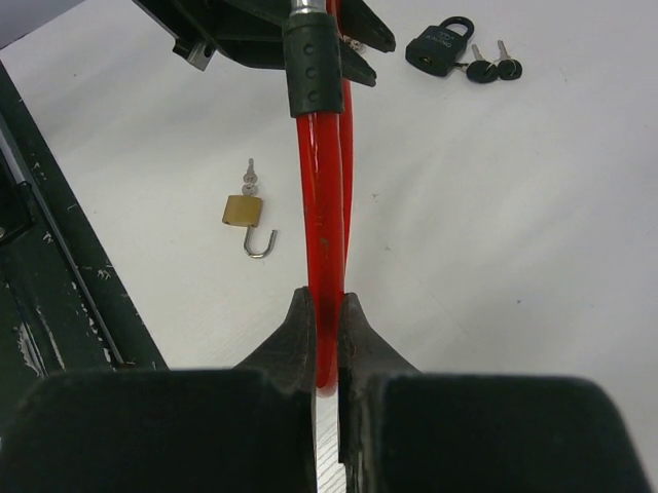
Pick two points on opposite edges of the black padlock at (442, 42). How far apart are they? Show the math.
True size ~ 5.3 cm
Opposite edges: (425, 31), (461, 56)
Size in pixels = sqrt((461 - 425)**2 + (56 - 31)**2) = 44 px
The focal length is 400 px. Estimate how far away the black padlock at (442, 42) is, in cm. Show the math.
Distance = focal length * true size / size in pixels = 400 * 5.3 / 44 = 48.2 cm
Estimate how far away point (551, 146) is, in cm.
41.7
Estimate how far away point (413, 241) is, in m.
0.396
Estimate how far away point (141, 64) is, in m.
0.545
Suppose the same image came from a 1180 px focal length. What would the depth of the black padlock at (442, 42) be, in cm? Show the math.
Distance = focal length * true size / size in pixels = 1180 * 5.3 / 44 = 142.1 cm
